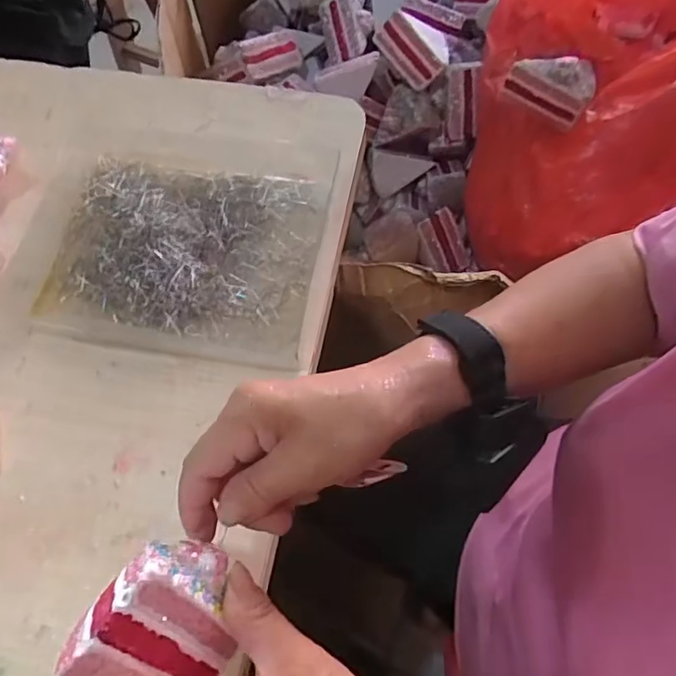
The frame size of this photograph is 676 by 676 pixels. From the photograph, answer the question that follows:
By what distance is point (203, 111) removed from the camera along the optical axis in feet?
1.621

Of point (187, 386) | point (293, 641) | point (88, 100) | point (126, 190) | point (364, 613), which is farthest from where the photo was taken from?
point (364, 613)

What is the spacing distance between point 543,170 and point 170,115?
0.410m

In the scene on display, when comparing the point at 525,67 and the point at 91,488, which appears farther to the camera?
the point at 525,67

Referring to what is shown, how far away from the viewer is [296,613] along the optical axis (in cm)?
76.7

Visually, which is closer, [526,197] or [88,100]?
[88,100]

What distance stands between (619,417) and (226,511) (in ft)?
0.661

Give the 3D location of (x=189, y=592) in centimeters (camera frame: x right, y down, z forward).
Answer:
(-6.0, 10.3, 22.9)

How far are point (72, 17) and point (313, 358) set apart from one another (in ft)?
2.634

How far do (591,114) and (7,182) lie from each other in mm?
593

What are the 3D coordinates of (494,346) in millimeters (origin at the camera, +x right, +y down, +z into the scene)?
(83, 5, 301)

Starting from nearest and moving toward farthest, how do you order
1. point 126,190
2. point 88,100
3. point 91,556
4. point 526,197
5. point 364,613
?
point 91,556, point 126,190, point 88,100, point 526,197, point 364,613

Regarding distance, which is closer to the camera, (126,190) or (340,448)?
(340,448)

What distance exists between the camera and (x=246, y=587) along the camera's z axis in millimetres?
256

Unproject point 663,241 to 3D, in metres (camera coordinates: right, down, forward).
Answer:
(0.191, -0.056, 0.333)

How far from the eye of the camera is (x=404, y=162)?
2.726ft

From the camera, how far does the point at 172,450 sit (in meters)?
0.370

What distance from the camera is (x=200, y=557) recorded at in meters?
0.253

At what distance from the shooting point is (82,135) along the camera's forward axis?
0.490m

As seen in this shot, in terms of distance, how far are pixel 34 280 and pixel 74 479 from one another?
157 millimetres

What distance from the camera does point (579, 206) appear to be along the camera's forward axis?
2.031 feet

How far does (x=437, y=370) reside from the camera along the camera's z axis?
28.5 centimetres

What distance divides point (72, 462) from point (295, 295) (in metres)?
0.186
